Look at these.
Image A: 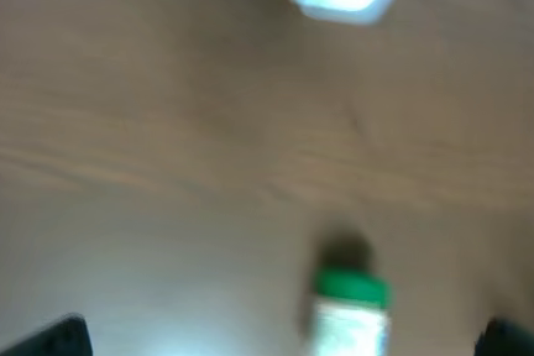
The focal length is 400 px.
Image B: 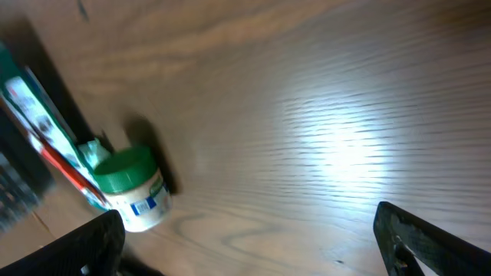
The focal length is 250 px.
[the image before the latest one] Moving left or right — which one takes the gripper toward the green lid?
Right

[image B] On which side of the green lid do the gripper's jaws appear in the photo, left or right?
Right

